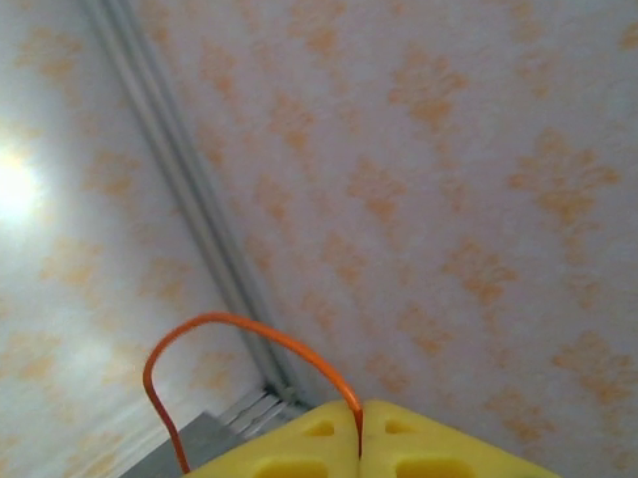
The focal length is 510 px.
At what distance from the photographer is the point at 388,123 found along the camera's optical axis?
329mm

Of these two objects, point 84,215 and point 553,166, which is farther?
point 84,215

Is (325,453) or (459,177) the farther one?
(459,177)

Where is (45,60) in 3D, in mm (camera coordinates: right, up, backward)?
(-258, 168, -500)

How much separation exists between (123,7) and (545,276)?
0.460 meters

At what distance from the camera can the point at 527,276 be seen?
30.2 centimetres

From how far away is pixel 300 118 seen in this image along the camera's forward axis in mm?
394

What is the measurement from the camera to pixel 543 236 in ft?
0.920

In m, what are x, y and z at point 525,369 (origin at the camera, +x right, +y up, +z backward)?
(0.141, -0.089, -0.339)

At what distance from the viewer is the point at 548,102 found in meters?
0.242

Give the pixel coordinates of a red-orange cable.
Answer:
(252, 326)

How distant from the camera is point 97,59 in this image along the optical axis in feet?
1.726

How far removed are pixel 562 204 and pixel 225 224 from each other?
0.388m

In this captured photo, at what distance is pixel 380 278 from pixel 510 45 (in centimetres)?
21.7

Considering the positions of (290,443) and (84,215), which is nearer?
(290,443)

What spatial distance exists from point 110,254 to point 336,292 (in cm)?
24.0

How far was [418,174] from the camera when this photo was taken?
12.99 inches

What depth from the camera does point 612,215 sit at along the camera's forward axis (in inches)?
9.61
